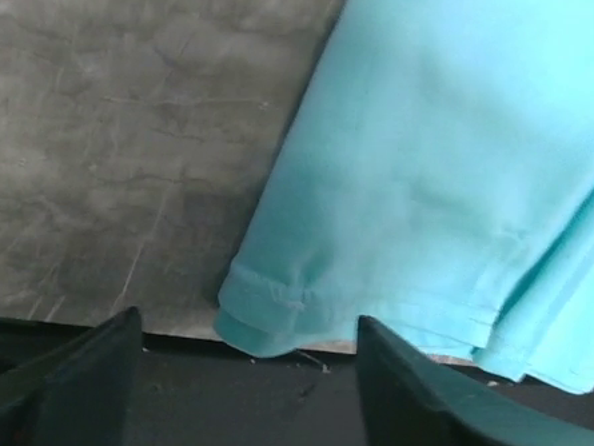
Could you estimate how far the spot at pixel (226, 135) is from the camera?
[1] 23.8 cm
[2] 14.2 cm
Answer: [2] 14.2 cm
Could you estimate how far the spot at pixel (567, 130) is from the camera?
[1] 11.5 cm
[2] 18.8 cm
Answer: [2] 18.8 cm
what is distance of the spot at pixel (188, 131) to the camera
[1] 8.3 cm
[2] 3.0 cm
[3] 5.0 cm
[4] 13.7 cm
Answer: [4] 13.7 cm
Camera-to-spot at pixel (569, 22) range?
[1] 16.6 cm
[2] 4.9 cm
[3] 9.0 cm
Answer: [1] 16.6 cm
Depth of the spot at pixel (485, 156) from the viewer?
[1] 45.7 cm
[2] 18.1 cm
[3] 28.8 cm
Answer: [2] 18.1 cm
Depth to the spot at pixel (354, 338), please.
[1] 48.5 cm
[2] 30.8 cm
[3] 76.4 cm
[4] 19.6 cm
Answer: [4] 19.6 cm
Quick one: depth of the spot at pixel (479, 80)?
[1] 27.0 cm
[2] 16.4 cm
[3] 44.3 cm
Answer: [2] 16.4 cm
